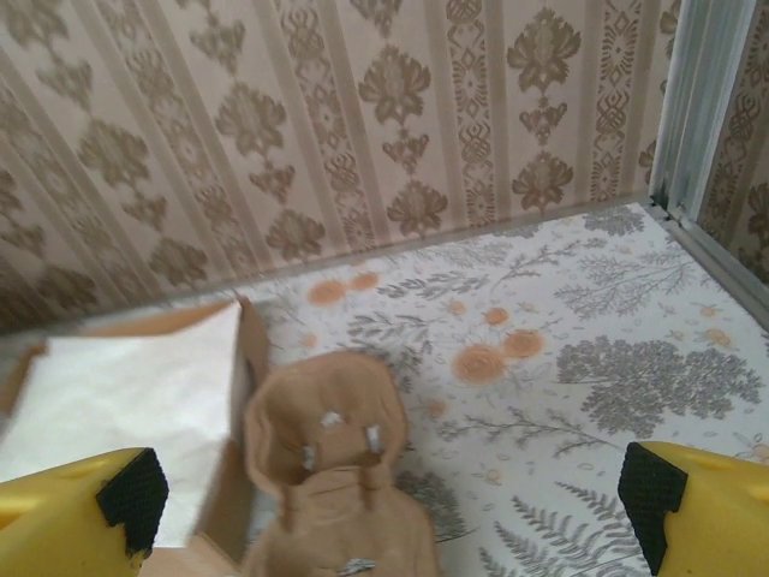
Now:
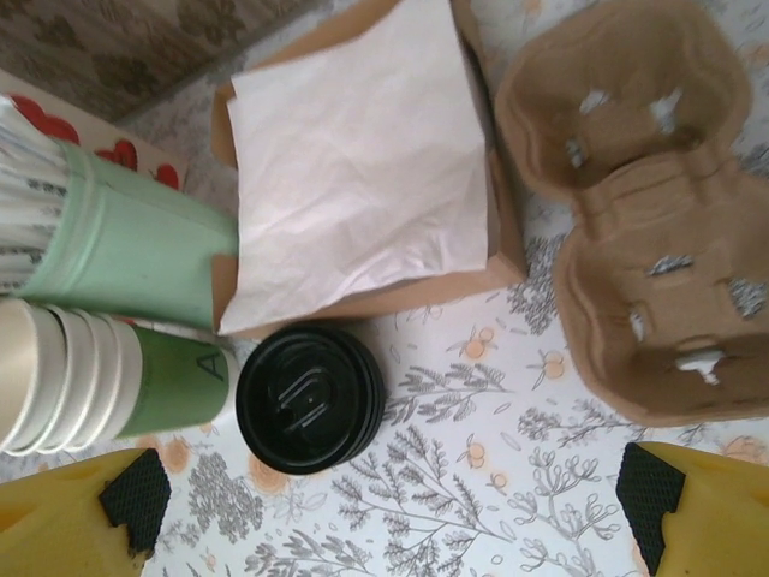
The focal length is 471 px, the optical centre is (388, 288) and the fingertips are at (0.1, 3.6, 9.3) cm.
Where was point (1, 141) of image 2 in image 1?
out of view
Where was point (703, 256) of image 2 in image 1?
[380, 561]
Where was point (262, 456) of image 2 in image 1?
out of view
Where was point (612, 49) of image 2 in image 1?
[340, 384]
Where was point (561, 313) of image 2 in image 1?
out of view
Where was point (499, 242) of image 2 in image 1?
[206, 523]
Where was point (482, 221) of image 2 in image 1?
[196, 501]
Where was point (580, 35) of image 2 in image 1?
[317, 370]
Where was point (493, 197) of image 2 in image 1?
[218, 482]
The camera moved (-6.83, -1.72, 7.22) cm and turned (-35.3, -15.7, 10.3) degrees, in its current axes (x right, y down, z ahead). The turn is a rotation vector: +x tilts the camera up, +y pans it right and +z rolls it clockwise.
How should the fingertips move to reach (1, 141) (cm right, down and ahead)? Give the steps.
Match in image 1: out of view, so can't triangulate
Depth ~ 22.8 cm
Right of the camera ~ -19.0 cm
Down from the camera ~ -7.2 cm
From the fingertips = (right, down, depth) - fingertips = (-19.0, -7.2, 22.8) - (0.1, 3.6, 9.3) = (-19.1, -10.8, 13.5) cm
Would closing now pinch that exact spot? no
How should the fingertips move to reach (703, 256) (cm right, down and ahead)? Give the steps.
Match in image 1: (380, 561)
Lens distortion: small
With the camera's turn undone = (380, 561) rotated by (35.3, 15.7, -10.3) degrees = (527, 235)
Shift in x = 527 - 703 = -176 px
Pixels from centre = 527 - 388 = 139 px
Depth = (focal length * move right - pixels from centre * move ahead) / shift = (471 * (-6.83) - 139 * 7.22) / (-176) = (-3216.93 - 1003.58) / (-176) = -4220.51 / (-176) = 24.0 cm
Right of the camera ~ 16.3 cm
Down from the camera ~ -1.6 cm
From the fingertips = (right, down, depth) - fingertips = (16.3, -1.6, 24.0) - (0.1, 3.6, 9.3) = (16.2, -5.2, 14.7) cm
Would closing now pinch that exact spot? no
